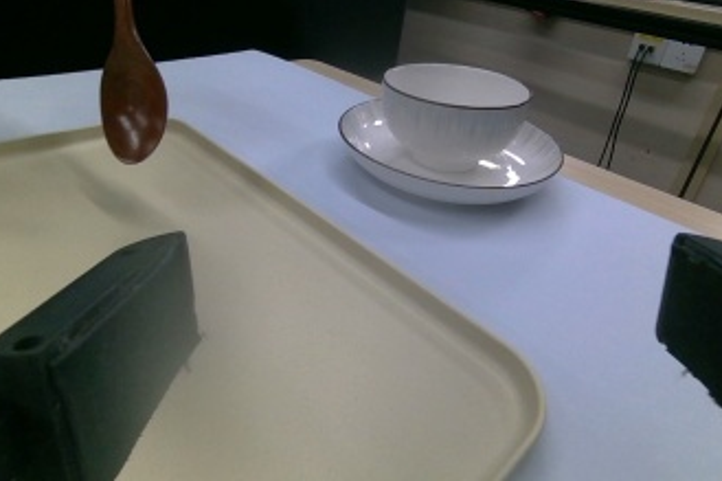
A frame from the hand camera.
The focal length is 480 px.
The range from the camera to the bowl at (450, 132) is 33.1 centimeters.
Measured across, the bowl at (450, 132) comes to 9.9 centimeters.
